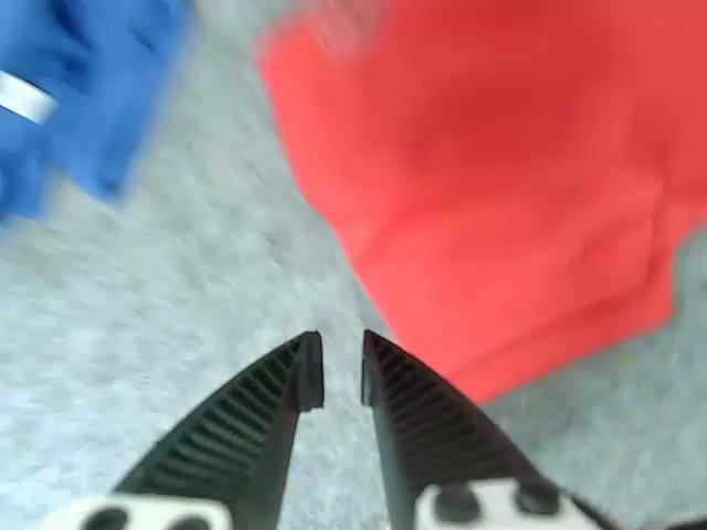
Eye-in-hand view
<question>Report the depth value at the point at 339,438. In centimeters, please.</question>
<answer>24.3cm.</answer>
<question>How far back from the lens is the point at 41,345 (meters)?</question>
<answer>0.218m.</answer>
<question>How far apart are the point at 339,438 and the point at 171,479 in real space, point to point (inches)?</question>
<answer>6.7in.</answer>
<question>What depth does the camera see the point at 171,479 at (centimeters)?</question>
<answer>8.3cm.</answer>
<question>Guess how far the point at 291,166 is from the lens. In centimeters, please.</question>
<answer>18.3cm.</answer>
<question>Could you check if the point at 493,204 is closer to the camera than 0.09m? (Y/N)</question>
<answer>N.</answer>
